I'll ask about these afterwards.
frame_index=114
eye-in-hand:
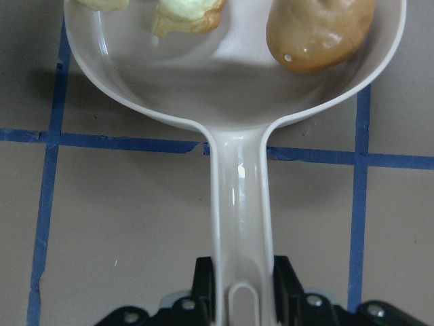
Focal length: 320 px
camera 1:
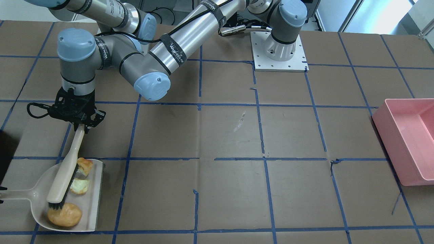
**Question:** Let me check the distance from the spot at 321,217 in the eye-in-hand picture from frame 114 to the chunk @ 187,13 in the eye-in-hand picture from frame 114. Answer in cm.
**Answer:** 17.5cm

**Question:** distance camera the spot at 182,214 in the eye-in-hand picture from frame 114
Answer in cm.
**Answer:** 23.9cm

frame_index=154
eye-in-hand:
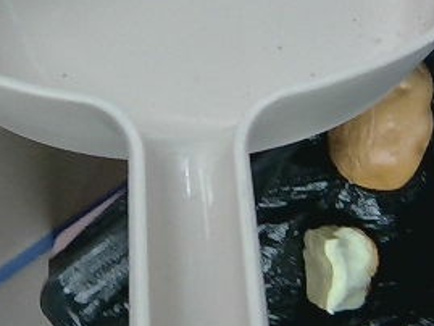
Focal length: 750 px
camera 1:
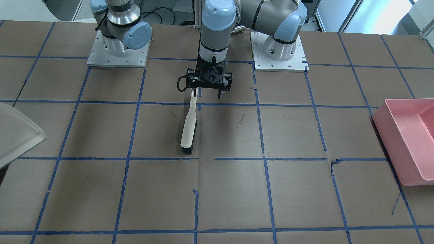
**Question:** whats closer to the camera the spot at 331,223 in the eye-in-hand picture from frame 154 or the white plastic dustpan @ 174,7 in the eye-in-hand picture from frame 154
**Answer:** the white plastic dustpan @ 174,7 in the eye-in-hand picture from frame 154

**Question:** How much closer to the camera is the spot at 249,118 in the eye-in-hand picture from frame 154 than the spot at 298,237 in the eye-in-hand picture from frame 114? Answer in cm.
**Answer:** 5.5cm

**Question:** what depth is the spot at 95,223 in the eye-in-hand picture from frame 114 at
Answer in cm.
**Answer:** 24.1cm

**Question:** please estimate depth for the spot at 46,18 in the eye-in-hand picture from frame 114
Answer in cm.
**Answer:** 25.8cm

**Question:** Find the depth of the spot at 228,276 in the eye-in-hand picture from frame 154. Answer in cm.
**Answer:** 16.7cm

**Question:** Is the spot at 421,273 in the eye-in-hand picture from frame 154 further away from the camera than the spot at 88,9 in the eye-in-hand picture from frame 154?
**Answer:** yes

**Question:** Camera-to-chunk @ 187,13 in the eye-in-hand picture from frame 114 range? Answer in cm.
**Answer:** 21.6cm

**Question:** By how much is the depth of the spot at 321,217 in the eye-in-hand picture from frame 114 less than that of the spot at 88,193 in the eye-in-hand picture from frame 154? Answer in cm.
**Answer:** 24.7cm

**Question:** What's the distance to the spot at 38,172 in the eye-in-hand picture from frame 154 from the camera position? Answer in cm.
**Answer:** 47.4cm

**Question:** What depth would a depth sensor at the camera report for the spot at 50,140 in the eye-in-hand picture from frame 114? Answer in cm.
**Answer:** 24.8cm

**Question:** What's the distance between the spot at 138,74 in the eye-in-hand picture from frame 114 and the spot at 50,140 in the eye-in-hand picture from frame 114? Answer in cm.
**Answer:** 8.8cm

